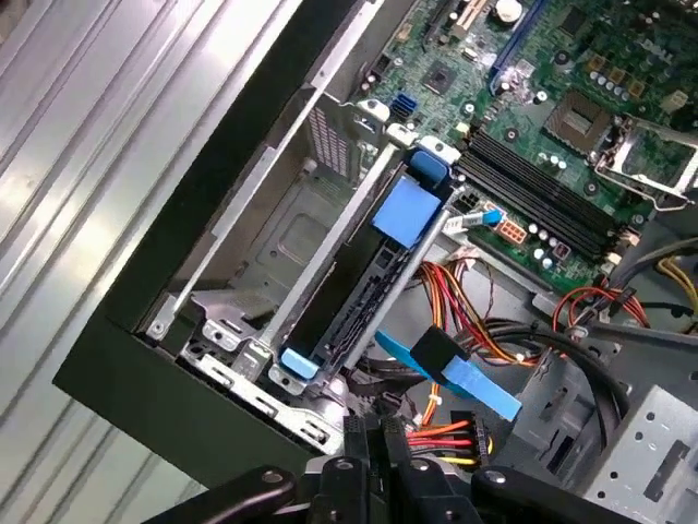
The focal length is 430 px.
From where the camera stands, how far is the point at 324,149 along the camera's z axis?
0.29m

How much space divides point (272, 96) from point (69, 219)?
0.868 feet

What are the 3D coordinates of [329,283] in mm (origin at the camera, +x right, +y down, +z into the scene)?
(-9, 7, 196)

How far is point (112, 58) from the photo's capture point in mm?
353

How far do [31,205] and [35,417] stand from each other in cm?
17.3

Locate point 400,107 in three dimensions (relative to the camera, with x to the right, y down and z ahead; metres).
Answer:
(0.039, -0.122, 0.327)

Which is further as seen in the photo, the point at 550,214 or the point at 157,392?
the point at 550,214

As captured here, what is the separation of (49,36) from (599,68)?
0.45 meters

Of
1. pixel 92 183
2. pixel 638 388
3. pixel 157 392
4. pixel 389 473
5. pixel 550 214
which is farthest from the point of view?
pixel 92 183

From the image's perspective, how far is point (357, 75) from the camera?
315mm

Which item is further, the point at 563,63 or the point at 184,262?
the point at 563,63

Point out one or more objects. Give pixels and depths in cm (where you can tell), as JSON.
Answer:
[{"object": "flat blue cable", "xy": [458, 372]}, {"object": "disk", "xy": [360, 288], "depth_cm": 19.5}]

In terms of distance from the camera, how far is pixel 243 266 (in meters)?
0.34

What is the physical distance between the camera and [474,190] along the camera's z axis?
0.33 meters

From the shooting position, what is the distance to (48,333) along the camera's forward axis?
1.147ft

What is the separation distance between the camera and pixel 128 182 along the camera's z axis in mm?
352

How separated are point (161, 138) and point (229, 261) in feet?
0.45

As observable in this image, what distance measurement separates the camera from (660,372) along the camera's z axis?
0.23m
